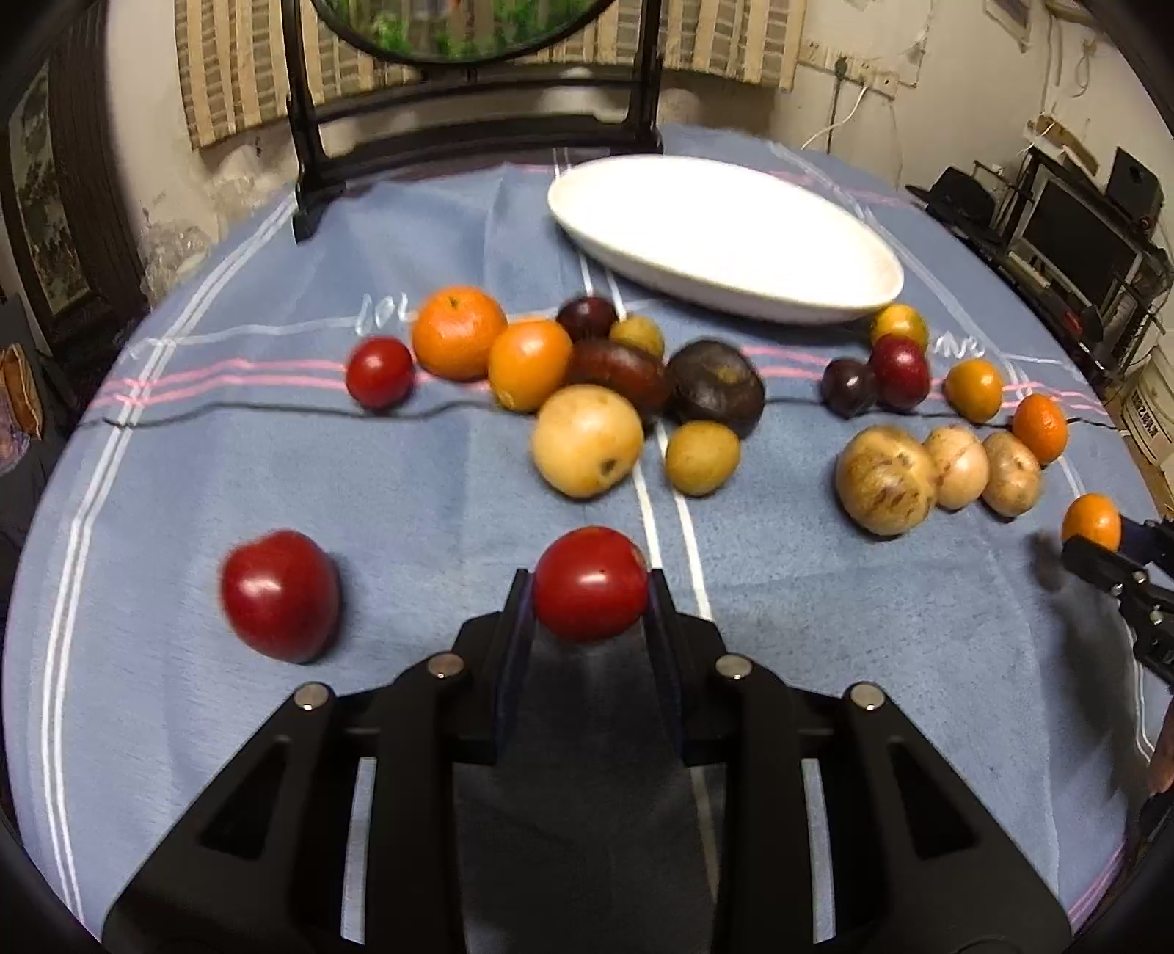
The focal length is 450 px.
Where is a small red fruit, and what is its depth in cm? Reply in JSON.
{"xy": [591, 584], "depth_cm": 10.3}
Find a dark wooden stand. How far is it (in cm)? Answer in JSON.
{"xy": [309, 147], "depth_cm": 29.3}
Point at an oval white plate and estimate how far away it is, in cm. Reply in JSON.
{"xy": [727, 235], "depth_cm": 29.5}
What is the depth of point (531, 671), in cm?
12.5
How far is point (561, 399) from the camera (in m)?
0.153
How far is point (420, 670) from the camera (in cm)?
7.3
